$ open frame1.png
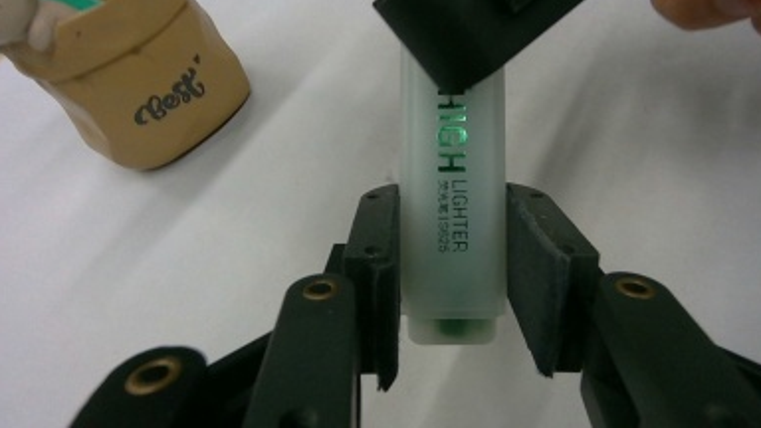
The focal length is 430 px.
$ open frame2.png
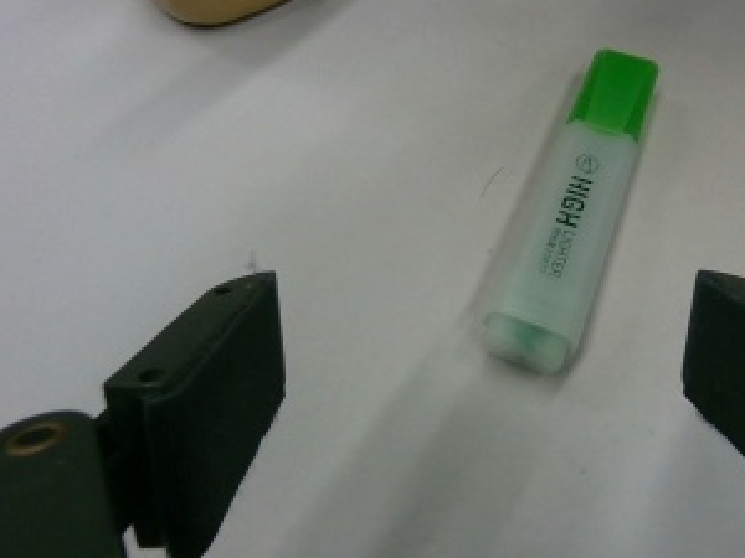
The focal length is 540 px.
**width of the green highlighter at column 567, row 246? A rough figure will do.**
1 in

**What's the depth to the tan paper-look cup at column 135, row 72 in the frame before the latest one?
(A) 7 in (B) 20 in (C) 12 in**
A

